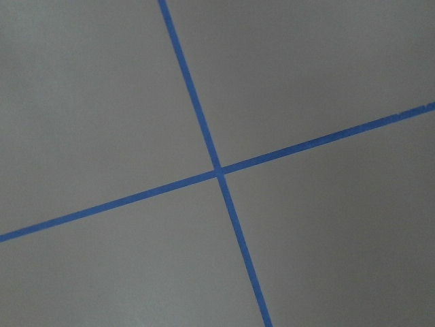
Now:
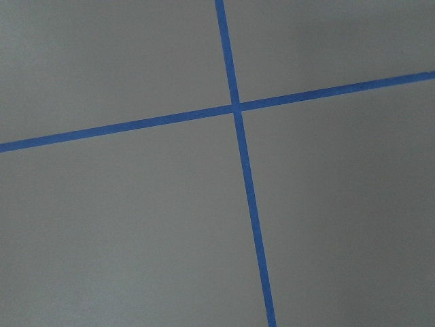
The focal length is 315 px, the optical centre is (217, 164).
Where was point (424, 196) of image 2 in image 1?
[411, 232]
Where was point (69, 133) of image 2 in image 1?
[81, 212]
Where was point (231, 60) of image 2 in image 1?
[208, 131]
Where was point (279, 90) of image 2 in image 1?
[255, 151]
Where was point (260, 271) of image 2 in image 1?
[261, 316]
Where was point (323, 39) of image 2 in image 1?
[290, 99]
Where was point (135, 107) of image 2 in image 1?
[131, 183]
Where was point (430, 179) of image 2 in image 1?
[415, 215]
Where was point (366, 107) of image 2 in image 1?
[340, 155]
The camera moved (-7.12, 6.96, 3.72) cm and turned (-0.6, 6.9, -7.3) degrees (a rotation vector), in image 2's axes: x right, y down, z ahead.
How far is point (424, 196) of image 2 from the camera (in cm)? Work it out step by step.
Same point in image 1: (411, 232)
Lens distortion: small
Without the rotation = (411, 232) rotated by (0.6, -6.9, 7.3) degrees = (353, 245)
Parallax in x = 353 - 424 = -71 px
Pixels from centre = 353 - 217 = 136 px
Depth = (focal length * move right - pixels from centre * move ahead) / parallax = (315 * (-7.12) - 136 * 3.72) / (-71) = (-2242.8 - 505.92) / (-71) = -2748.72 / (-71) = 38.7 cm
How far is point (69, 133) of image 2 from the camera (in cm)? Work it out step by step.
Same point in image 1: (81, 212)
Lens distortion: small
Without the rotation = (81, 212) rotated by (0.6, -6.9, 7.3) degrees = (28, 190)
Parallax in y = 190 - 133 = 57 px
Pixels from centre = 190 - 164 = 26 px
Depth = (focal length * move down - pixels from centre * move ahead) / parallax = (315 * 6.96 - 26 * 3.72) / 57 = (2192.4 - 96.72) / 57 = 2095.68 / 57 = 36.8 cm
